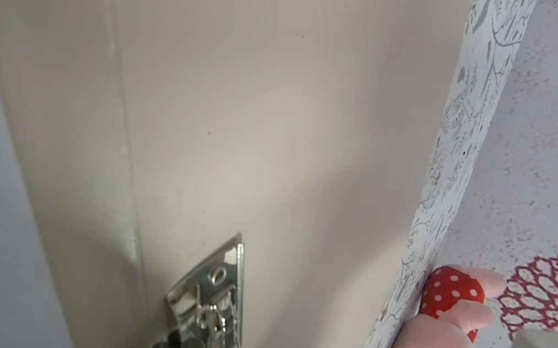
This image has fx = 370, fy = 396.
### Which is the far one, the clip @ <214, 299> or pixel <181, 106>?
the clip @ <214, 299>

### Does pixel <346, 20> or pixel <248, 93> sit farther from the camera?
pixel <346, 20>

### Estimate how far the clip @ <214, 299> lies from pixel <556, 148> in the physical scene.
60.2 centimeters

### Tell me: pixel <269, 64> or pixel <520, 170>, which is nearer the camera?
pixel <269, 64>

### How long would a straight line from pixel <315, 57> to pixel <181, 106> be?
4.8 centimeters

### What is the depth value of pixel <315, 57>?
10.7 centimeters

